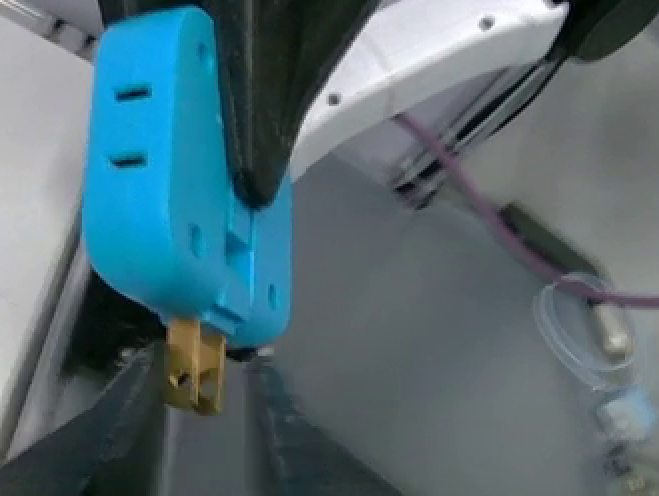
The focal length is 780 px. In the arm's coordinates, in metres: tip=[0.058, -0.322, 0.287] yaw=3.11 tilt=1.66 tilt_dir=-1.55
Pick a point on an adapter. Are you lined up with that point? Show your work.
Adapter: pixel (184, 183)
Spot straight below the gripper: (207, 370)
Gap right in the image ≈ -0.020 m
Gap up in the image ≈ 0.012 m
Image right, in the arm's axes = (cos(yaw), sin(yaw)) = (cos(3.11), sin(3.11)) = (-1.000, 0.032)
Image up, in the arm's axes = (-sin(yaw), cos(yaw)) = (-0.032, -1.000)
Move = gap right × image right + gap up × image up = -0.020 × (-1.000, 0.032) + 0.012 × (-0.032, -1.000) = (0.020, -0.013) m
Target = tip + move = (0.058, -0.322) + (0.020, -0.013) = (0.078, -0.335) m
Distance to move = √(0.020² + (-0.013)²) = 0.024 m
Lined up (within 0.02 m)? 0.024 ≥ 0.02, so no
